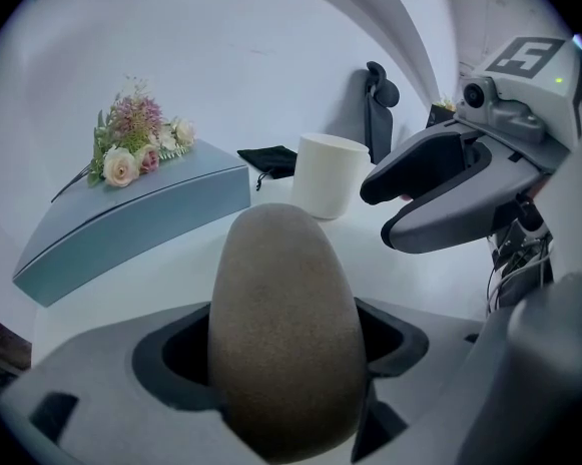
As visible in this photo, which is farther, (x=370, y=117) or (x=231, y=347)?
(x=370, y=117)

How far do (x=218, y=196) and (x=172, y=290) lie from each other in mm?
109

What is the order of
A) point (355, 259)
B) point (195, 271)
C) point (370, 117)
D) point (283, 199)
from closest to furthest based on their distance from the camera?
point (195, 271) < point (355, 259) < point (283, 199) < point (370, 117)

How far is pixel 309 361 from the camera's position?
4.9cm

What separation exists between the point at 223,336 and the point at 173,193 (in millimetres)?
137

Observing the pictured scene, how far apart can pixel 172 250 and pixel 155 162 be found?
4.51 inches

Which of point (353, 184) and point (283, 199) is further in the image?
point (283, 199)

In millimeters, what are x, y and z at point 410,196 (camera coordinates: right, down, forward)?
(110, -32, 117)

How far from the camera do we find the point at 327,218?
7.61 inches

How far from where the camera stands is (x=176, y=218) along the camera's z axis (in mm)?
139

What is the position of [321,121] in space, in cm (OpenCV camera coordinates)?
(12.0, -43.1, 50.1)

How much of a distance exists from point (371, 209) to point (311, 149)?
0.14 meters

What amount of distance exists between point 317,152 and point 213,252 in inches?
5.83

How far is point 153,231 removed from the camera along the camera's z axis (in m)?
0.13

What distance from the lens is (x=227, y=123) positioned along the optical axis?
32.7 centimetres

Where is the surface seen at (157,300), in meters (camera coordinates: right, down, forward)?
(-0.116, 0.061, 0.100)

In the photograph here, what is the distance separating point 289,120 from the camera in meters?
0.43

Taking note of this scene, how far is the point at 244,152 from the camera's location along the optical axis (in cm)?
36.5

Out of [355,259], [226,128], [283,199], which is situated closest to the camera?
[355,259]

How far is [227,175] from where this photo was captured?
0.15 meters

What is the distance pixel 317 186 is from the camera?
16.4 centimetres

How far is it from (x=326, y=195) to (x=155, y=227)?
0.19 m

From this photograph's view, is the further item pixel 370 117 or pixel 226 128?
pixel 370 117
